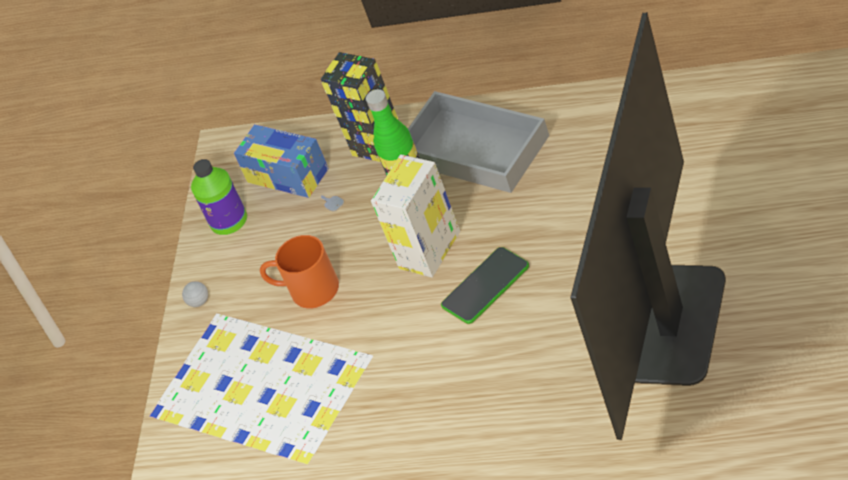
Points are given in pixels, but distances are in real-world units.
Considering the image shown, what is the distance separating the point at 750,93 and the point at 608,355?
2.385 feet

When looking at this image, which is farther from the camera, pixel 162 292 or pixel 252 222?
pixel 162 292

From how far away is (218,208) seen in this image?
11.394 ft

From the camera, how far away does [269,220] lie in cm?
351.7

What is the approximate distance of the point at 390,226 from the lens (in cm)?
328.3

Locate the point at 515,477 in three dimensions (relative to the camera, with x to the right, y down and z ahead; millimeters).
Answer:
(131, 341, 3053)

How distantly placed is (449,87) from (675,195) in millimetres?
1700

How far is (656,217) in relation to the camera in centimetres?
300.0

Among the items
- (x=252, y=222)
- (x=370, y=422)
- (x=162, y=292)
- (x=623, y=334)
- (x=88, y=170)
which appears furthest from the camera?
(x=88, y=170)

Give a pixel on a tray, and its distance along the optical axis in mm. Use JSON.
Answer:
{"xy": [477, 140], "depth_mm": 3509}

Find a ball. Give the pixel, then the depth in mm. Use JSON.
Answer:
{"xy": [195, 294], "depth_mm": 3401}

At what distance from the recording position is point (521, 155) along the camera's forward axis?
341.5 centimetres

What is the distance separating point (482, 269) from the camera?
331.6 cm

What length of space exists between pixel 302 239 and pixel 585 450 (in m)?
0.603

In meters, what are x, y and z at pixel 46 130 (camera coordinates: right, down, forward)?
(-0.909, -0.264, 5.122)

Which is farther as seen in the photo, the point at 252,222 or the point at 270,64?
the point at 270,64

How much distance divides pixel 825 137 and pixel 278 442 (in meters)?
0.973

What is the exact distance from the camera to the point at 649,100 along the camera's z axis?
3054mm

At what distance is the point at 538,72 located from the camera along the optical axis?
15.804 feet
